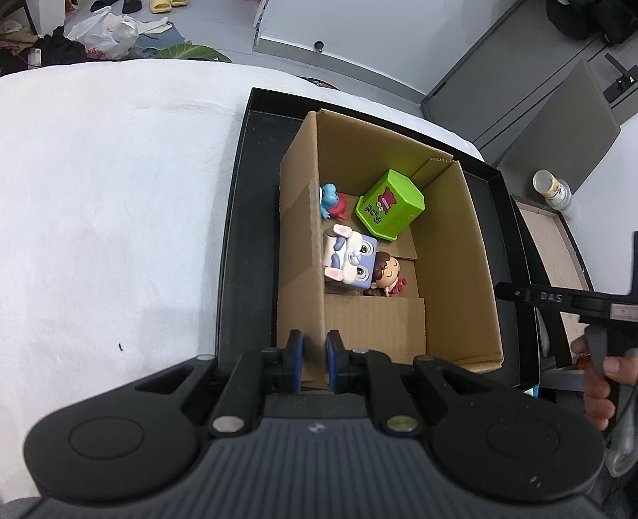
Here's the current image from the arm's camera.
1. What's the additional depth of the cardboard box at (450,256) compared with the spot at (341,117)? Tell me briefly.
That's about 4.5 cm.
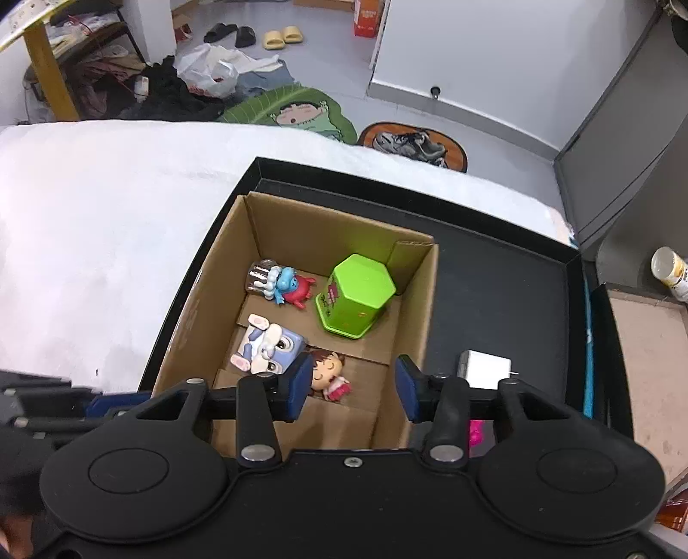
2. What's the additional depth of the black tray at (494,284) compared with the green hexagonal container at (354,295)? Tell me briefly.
That's about 9.4 cm.
